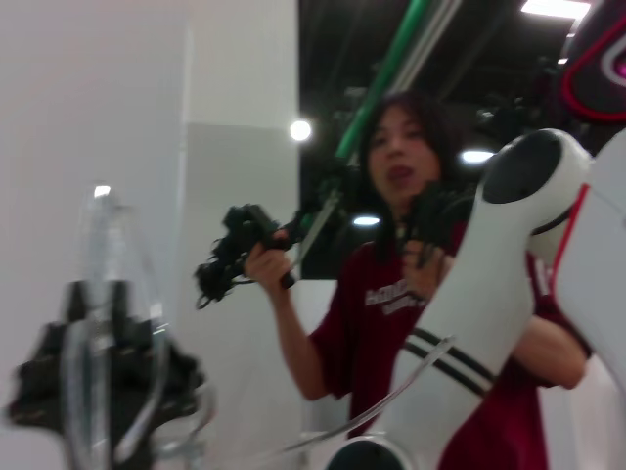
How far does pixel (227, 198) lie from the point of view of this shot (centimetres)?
The depth is 210.3 cm.
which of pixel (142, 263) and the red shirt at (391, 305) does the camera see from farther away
It's the red shirt at (391, 305).
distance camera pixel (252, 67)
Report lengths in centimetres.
Maybe 231.8 cm.
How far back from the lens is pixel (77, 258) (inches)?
It's roughly 32.4 in from the lens.
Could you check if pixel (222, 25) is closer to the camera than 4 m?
Yes
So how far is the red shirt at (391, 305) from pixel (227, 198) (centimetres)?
Just about 108.5 cm.
